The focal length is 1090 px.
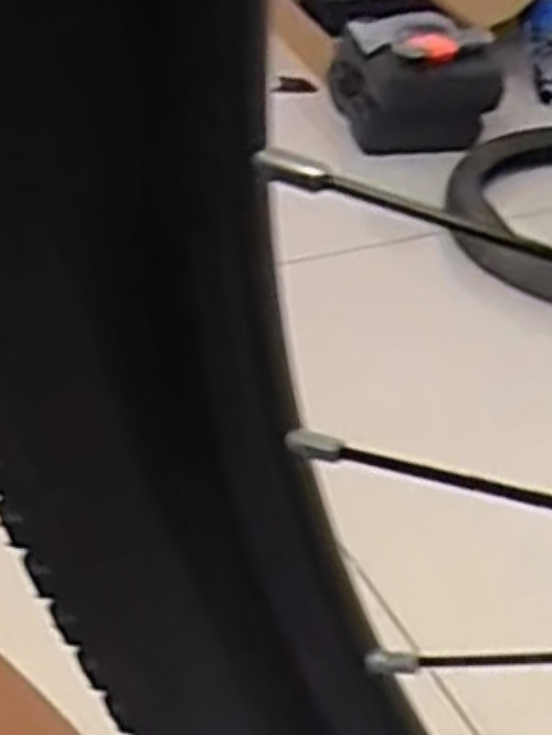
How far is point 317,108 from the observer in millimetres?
1584

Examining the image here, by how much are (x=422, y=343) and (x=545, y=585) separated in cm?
33.4

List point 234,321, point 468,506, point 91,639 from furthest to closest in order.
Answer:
point 468,506
point 91,639
point 234,321

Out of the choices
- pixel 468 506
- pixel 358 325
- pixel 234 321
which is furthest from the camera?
pixel 358 325

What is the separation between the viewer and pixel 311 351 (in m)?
1.148

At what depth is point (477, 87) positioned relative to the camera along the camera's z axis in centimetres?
144.0

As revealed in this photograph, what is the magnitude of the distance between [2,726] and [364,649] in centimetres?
13.4

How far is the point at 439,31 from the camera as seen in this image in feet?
4.833

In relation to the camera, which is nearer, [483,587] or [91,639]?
[91,639]

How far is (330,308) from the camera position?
116.4cm

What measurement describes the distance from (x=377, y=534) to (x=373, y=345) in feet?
1.039

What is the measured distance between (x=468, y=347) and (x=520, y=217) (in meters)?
0.322

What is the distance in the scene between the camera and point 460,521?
2.825ft

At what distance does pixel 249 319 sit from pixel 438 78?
4.403ft

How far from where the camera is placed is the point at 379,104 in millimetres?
1459

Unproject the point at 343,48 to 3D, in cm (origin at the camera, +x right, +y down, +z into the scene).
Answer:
(9.5, -43.2, 153.1)

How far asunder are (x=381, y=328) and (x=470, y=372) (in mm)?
102

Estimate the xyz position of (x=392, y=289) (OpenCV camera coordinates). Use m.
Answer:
(0.123, -0.080, 1.143)

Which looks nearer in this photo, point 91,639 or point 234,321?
point 234,321

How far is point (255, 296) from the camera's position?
164 millimetres

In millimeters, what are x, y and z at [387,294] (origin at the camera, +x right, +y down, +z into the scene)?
(117, -75, 1145)

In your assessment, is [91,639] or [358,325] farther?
[358,325]

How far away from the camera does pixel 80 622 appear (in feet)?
0.642
